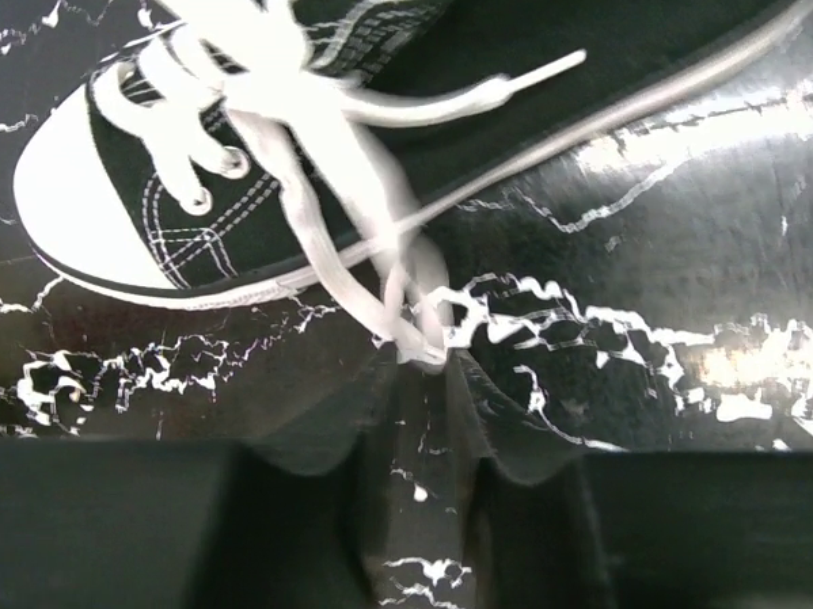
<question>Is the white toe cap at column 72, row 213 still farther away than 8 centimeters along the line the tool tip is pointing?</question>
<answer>No</answer>
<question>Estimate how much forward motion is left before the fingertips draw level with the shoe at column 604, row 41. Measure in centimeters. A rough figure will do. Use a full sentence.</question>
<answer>Depth-wise, along the approach, the shoe at column 604, row 41 lies in front of the fingers by 4 centimeters.</answer>
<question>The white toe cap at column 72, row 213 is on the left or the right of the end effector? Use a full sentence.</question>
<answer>In this image, the white toe cap at column 72, row 213 sits on the gripper's left.</answer>
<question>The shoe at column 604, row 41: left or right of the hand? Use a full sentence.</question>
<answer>To bring the tool in line with the shoe at column 604, row 41, nudge it right.</answer>
